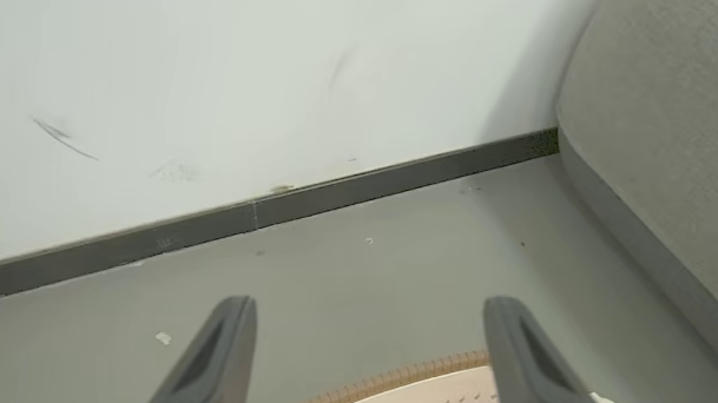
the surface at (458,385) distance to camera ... 16.3 in
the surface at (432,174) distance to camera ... 29.3 in
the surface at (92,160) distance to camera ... 21.9 in
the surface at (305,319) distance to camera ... 23.9 in
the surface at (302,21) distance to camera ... 21.5 in
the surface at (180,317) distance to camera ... 23.8 in
